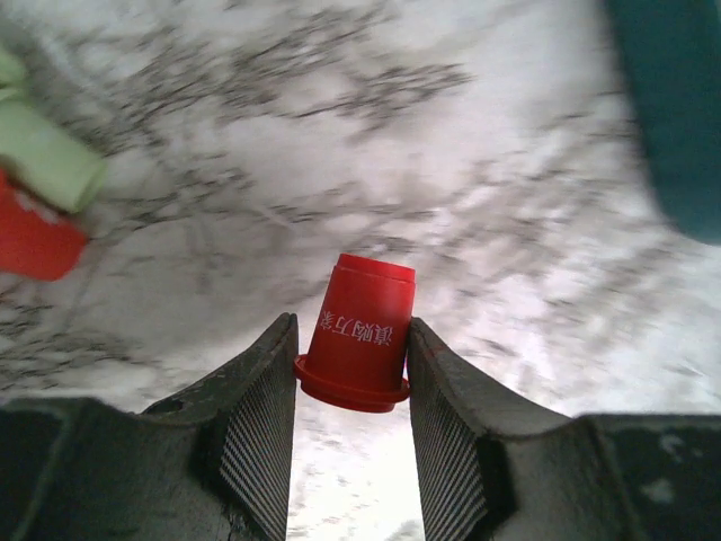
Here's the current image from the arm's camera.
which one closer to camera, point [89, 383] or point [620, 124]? point [89, 383]
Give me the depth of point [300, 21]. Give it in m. 0.205 m
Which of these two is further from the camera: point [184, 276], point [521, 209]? point [521, 209]
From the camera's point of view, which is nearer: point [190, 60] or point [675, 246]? point [190, 60]
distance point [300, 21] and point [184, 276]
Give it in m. 0.129 m
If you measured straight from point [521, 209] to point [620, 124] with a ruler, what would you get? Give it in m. 0.079 m
